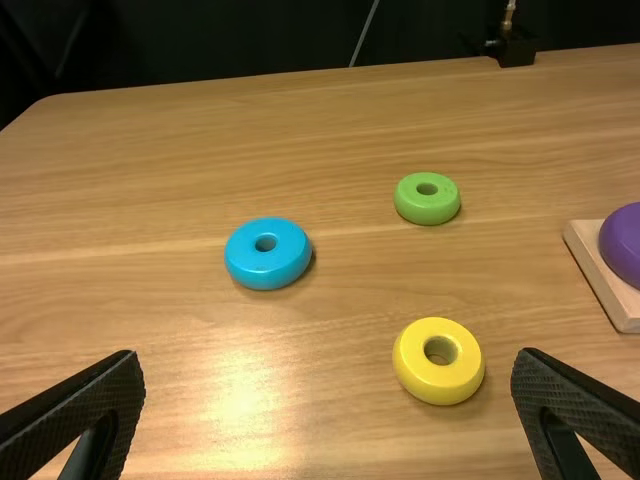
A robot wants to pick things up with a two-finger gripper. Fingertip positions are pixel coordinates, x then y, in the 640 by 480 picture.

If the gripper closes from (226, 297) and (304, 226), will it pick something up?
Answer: Yes

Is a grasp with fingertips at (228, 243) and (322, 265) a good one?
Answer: Yes

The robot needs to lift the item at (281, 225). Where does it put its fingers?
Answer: [[213, 273], [323, 246]]

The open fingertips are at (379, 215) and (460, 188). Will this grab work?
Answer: Yes

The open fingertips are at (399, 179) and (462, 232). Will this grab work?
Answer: Yes

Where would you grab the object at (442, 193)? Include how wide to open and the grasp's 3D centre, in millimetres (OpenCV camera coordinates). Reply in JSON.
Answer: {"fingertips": [[380, 199], [472, 209]], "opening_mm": 74, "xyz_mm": [84, -27, 321]}

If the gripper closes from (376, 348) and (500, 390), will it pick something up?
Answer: Yes

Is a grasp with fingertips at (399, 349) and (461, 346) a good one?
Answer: No

